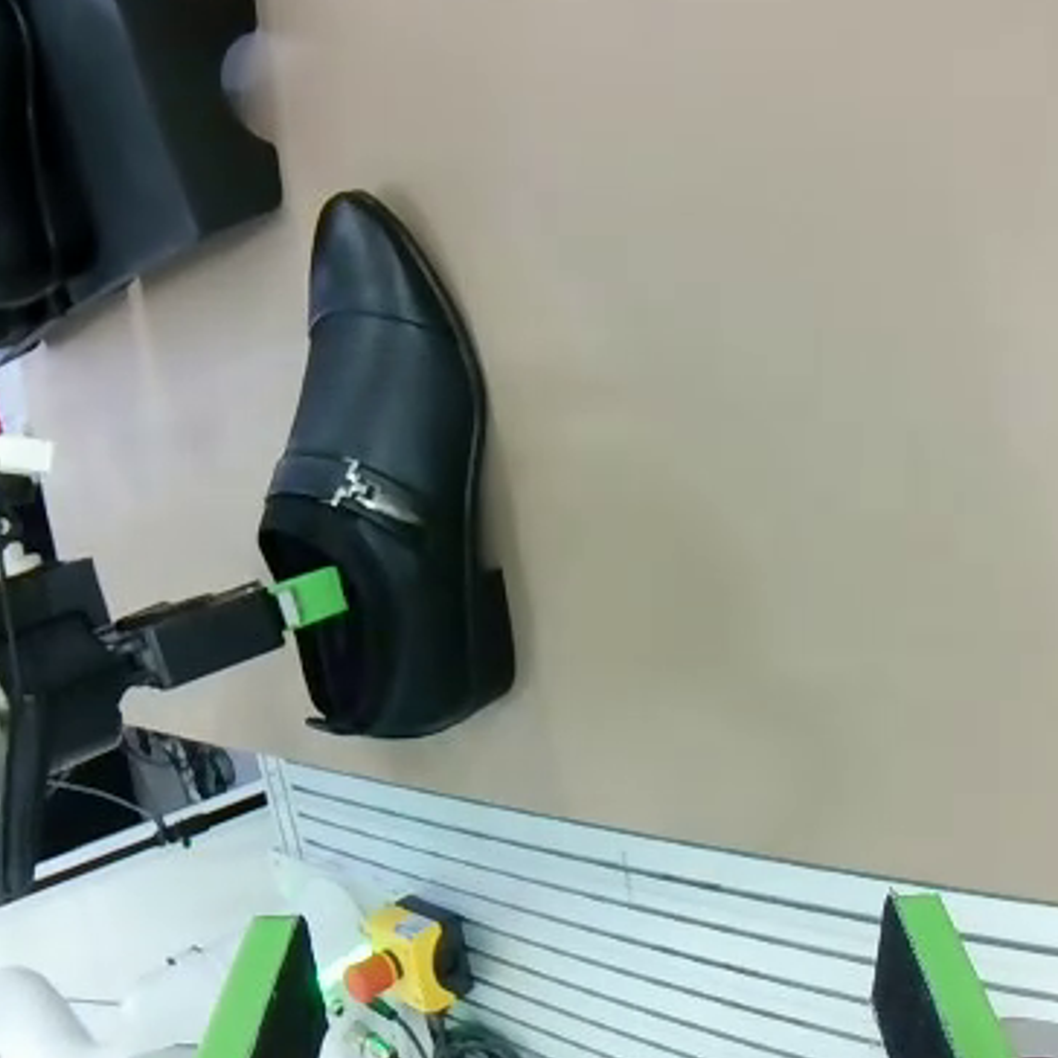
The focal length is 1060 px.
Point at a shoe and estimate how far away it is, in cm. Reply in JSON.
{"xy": [370, 498], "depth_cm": 47.3}
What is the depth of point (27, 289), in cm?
60.5
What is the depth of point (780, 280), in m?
0.380
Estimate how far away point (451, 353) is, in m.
0.488
